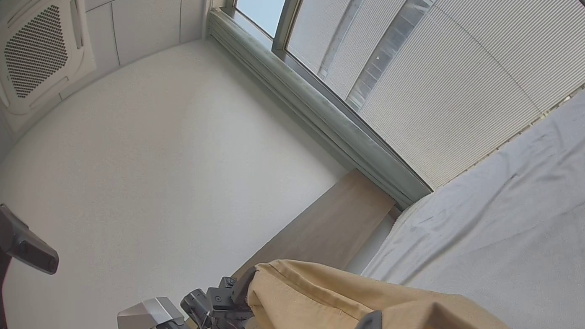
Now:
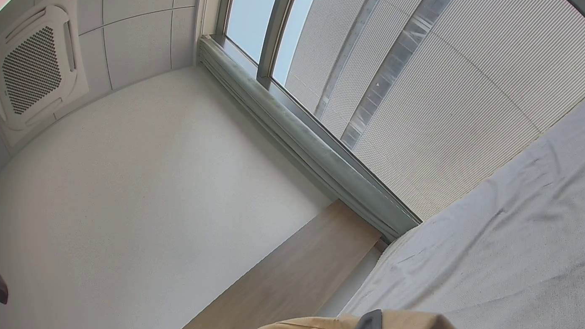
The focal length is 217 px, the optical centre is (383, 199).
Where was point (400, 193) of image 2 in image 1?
[414, 164]
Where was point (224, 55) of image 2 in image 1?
[237, 28]
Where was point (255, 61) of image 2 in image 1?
[268, 33]
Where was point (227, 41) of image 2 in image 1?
[237, 13]
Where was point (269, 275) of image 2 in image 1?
[295, 238]
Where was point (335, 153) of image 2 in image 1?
[354, 123]
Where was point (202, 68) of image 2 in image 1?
[211, 41]
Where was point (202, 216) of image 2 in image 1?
[225, 184]
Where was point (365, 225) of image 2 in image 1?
[380, 193]
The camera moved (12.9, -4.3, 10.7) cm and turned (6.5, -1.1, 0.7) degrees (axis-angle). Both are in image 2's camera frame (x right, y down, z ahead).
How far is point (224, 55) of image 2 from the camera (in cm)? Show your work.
Same point in image 1: (237, 28)
Lens distortion: too large to triangulate
Depth by eye ≈ 133.0 cm
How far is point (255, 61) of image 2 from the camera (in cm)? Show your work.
Same point in image 1: (268, 33)
Lens distortion: too large to triangulate
Depth by eye ≈ 150.0 cm
